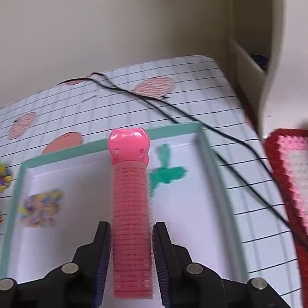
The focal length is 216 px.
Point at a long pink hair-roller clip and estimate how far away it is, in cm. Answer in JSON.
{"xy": [131, 201], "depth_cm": 12.1}
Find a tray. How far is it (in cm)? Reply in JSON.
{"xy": [213, 170], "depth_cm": 19.7}
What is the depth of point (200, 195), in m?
0.203
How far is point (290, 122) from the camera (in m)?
0.207
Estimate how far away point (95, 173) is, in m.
0.251
